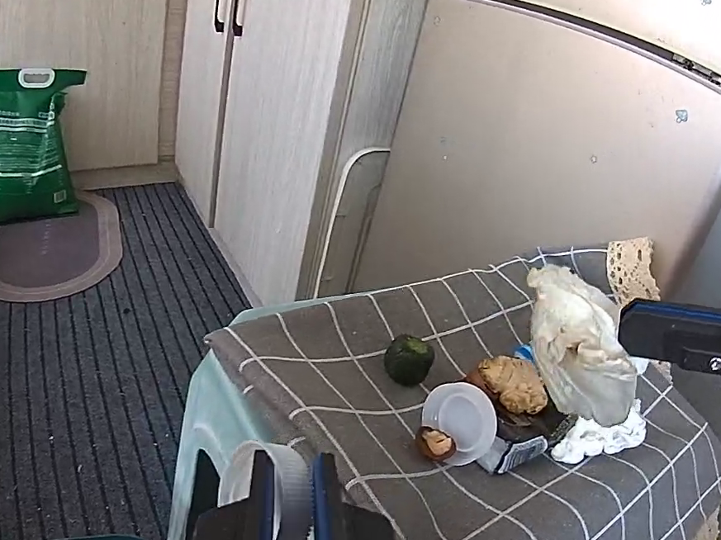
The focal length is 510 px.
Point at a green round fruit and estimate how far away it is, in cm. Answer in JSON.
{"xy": [409, 358], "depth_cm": 26.8}
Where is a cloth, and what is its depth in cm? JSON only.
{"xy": [505, 519], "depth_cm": 19.8}
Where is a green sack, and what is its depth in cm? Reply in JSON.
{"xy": [24, 146], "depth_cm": 110.2}
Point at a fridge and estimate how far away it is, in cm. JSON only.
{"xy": [585, 65], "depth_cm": 33.2}
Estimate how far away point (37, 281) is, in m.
1.01
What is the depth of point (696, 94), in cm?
25.2
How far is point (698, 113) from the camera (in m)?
0.26
